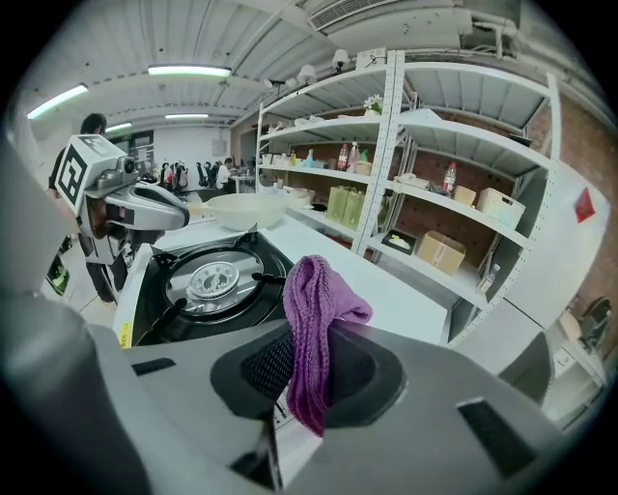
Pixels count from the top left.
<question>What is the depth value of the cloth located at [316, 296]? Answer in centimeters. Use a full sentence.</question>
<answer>In this image, the depth of the cloth located at [316, 296] is roughly 9.7 cm.</answer>
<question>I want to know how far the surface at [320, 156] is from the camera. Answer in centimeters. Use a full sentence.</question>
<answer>The camera sees the surface at [320, 156] at a depth of 191.6 cm.</answer>
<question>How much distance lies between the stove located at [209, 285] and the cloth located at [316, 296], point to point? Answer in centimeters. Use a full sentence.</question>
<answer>The cloth located at [316, 296] lies at a distance from the stove located at [209, 285] of about 15.1 cm.</answer>
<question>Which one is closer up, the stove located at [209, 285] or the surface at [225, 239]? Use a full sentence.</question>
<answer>Comparing how far the stove located at [209, 285] and the surface at [225, 239] are from the camera, the nearer is the stove located at [209, 285].</answer>
